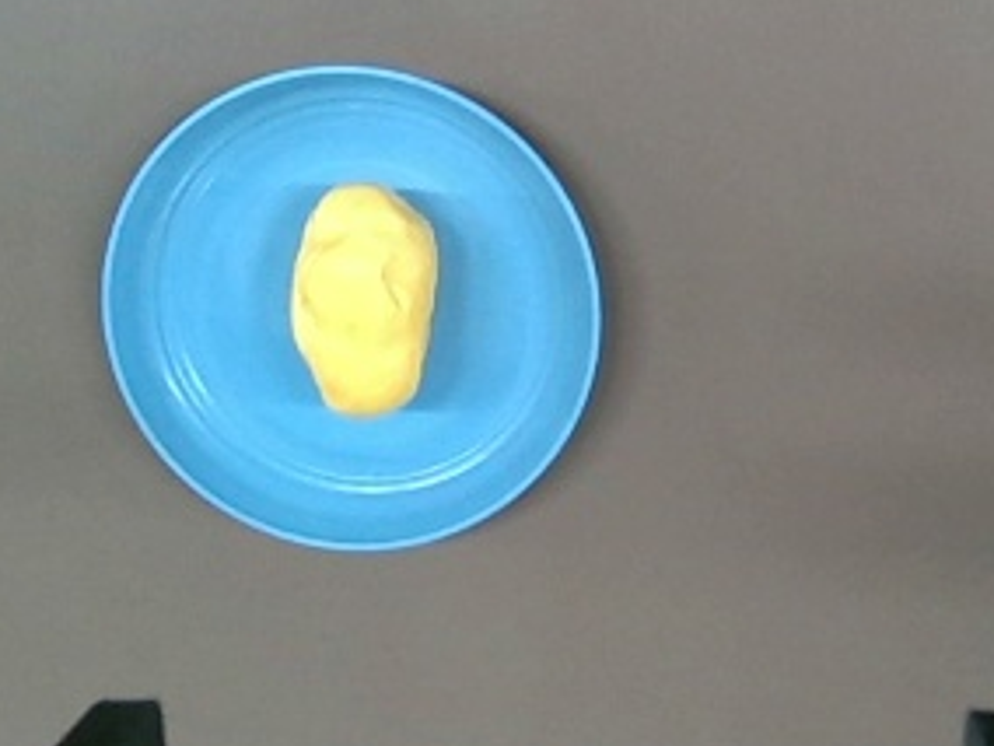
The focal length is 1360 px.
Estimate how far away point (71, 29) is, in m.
0.540
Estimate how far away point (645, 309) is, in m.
0.556
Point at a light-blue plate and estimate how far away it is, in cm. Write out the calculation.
Position in the image: (218, 387)
Opposite edges: (103, 308), (600, 308)
Apparent size = 600 - 103 = 497 px
Physical size: about 19.9 cm
Depth = focal length * physical size / apparent size = 1360 * 19.9 / 497 = 54.5 cm
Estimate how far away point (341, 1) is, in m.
0.538
